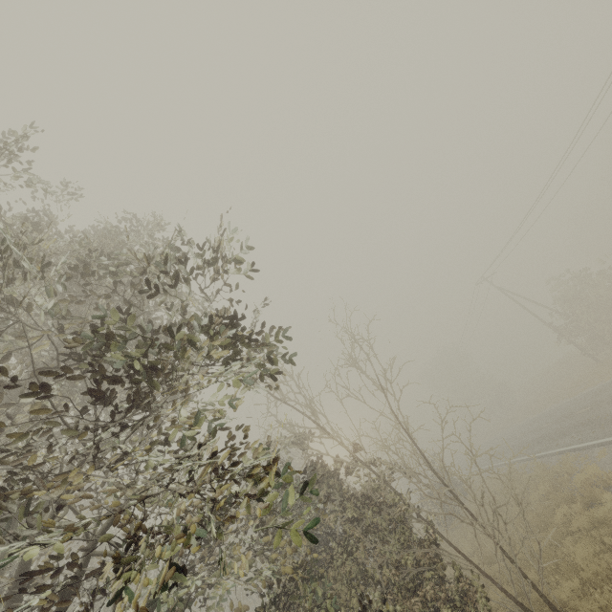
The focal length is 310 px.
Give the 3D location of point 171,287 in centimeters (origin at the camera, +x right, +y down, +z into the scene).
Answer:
(-160, -22, 365)

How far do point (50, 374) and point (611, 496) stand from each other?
46.1ft

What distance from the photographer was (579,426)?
661 inches

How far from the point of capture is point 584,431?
15594 mm

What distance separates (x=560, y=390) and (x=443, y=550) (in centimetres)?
3029

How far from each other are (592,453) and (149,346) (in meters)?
18.4

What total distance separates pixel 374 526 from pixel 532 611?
3.97m

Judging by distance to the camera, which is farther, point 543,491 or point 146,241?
point 543,491

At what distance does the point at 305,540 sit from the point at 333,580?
3.01 metres

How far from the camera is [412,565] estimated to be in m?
8.23

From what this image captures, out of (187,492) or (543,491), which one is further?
(543,491)

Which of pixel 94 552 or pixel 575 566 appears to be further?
pixel 575 566

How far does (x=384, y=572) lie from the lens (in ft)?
24.2

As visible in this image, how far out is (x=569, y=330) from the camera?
27281 mm

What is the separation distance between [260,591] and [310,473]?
4.12 metres

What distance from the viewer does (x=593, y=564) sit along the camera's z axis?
707 centimetres

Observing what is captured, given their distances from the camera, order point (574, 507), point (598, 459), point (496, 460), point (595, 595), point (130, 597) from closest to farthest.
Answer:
point (130, 597)
point (595, 595)
point (574, 507)
point (598, 459)
point (496, 460)

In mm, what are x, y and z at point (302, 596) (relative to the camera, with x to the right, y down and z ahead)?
(-71, 6124, 6457)

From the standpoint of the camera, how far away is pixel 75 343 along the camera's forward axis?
297 centimetres

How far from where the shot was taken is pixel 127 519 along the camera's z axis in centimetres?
283

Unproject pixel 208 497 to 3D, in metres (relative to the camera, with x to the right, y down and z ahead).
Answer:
(-0.82, 1.62, 2.59)

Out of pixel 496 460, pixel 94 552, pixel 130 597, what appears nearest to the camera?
pixel 130 597
